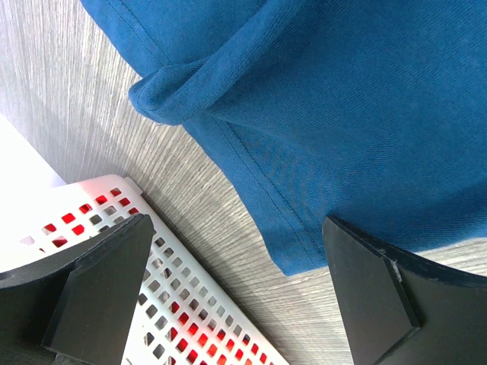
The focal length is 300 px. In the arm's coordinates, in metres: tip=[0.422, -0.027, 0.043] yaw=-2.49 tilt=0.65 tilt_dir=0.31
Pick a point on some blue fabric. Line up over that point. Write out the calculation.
Blue fabric: pixel (342, 109)
Going straight down, the gripper lands at: (262, 195)
Error right in the image ~ 0.033 m
Error up in the image ~ 0.060 m
Image right, in the arm's axes = (cos(yaw), sin(yaw)) = (cos(-2.49), sin(-2.49)) = (-0.795, -0.606)
Image up, in the arm's axes = (-sin(yaw), cos(yaw)) = (0.606, -0.795)
Move = error right * image right + error up * image up = 0.033 * (-0.795, -0.606) + 0.060 * (0.606, -0.795) = (0.010, -0.068) m
Target = tip + move = (0.422, -0.027) + (0.010, -0.068) = (0.432, -0.095) m
Length of the move = sqrt(0.010**2 + (-0.068)**2) = 0.069 m
Lined up already (within 0.02 m)? 0.069 >= 0.02, so no
